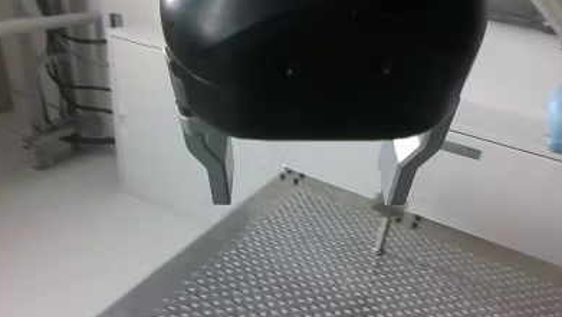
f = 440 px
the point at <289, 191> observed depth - 84.3 cm
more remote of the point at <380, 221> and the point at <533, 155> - The point at <533, 155>
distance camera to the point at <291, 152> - 147.4 cm
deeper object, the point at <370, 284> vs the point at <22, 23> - The point at <22, 23>
